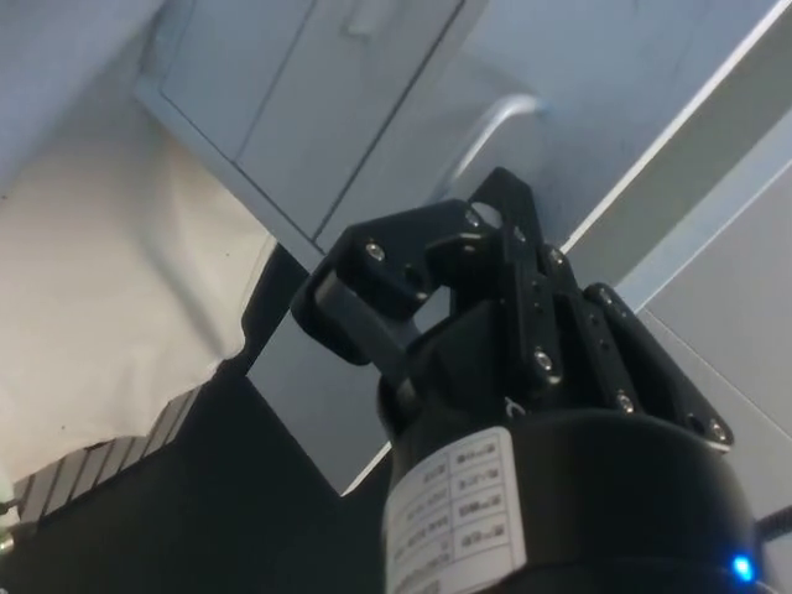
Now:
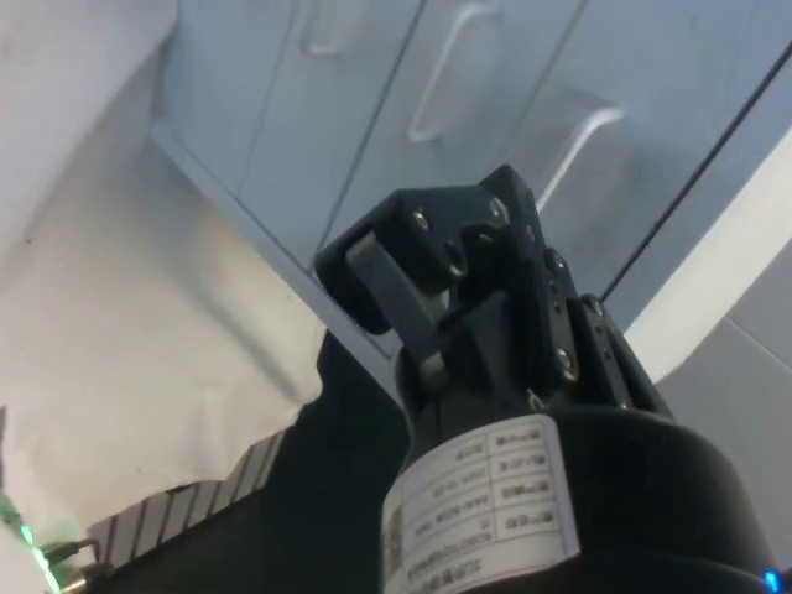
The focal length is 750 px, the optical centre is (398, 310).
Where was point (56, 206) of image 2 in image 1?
[34, 160]
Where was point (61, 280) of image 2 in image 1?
[25, 236]
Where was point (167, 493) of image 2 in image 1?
[85, 450]
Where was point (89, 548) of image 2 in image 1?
[15, 508]
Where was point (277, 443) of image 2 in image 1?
[193, 398]
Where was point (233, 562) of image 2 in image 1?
[145, 516]
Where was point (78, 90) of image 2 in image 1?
[77, 44]
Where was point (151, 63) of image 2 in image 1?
[148, 20]
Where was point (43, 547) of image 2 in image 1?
out of view
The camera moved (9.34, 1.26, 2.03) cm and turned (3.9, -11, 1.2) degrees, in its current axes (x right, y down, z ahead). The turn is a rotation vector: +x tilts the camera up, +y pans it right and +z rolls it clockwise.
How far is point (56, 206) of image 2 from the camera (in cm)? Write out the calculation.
In image 1: (34, 160)
Lens distortion: small
Corrected for the turn = (34, 160) rotated by (-3.9, 11, -1.2) degrees = (199, 227)
Disparity in x = 199 - 56 = 143 px
Pixels from centre = 199 - 398 = -199 px
Depth = (focal length * move right - pixels from centre * move ahead) / disparity = (750 * 9.34 - (-199) * 2.03) / 143 = (7005 - (-403.97)) / 143 = 7408.97 / 143 = 51.8 cm
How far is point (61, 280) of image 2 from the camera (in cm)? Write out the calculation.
In image 1: (25, 236)
Lens distortion: small
Corrected for the turn = (25, 236) rotated by (-3.9, 11, -1.2) degrees = (191, 297)
Disparity in x = 191 - 61 = 130 px
Pixels from centre = 191 - 398 = -207 px
Depth = (focal length * move right - pixels from centre * move ahead) / disparity = (750 * 9.34 - (-207) * 2.03) / 130 = (7005 - (-420.21)) / 130 = 7425.21 / 130 = 57.1 cm
